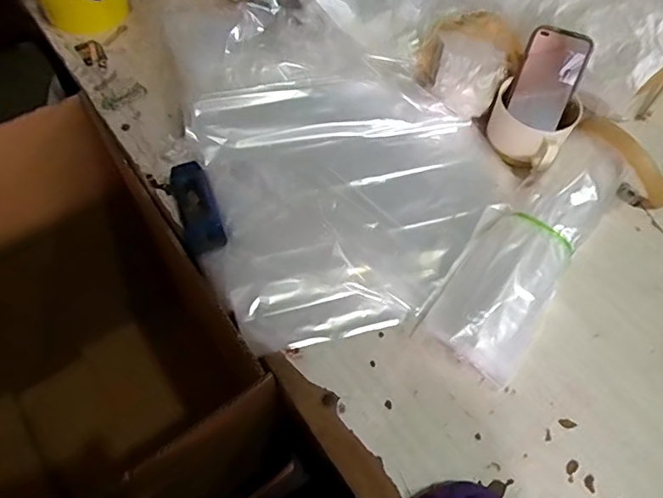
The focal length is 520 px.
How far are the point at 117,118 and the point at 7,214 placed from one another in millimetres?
246

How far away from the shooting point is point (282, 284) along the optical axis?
0.61m

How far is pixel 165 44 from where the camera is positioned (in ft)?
2.63

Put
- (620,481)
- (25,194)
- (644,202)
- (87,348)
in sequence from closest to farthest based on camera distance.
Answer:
1. (620,481)
2. (644,202)
3. (25,194)
4. (87,348)

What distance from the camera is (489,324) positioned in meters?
0.56

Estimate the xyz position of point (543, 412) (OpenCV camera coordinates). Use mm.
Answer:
(228, 176, 561)

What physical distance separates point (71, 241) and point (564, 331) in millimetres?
815

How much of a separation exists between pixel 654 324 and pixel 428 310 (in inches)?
10.65

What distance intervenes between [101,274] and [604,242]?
2.944 feet

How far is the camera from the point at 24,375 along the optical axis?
110.1 cm

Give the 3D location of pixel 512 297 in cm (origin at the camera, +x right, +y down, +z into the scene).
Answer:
(19.8, 5.3, 57.2)

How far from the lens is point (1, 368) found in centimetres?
105.0

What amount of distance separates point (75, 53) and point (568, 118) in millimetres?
720

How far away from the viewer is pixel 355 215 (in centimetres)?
65.1

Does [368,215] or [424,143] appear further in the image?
[424,143]

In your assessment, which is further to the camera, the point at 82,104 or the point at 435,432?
the point at 82,104

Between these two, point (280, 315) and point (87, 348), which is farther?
point (87, 348)

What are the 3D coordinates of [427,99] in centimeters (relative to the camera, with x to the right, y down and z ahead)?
(13.5, -21.1, 73.4)

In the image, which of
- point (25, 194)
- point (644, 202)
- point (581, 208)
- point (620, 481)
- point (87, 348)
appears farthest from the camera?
point (87, 348)

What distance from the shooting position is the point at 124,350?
1220 mm

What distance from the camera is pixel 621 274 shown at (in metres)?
0.65

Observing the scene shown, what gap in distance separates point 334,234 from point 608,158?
0.39 meters

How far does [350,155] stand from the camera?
0.70 metres
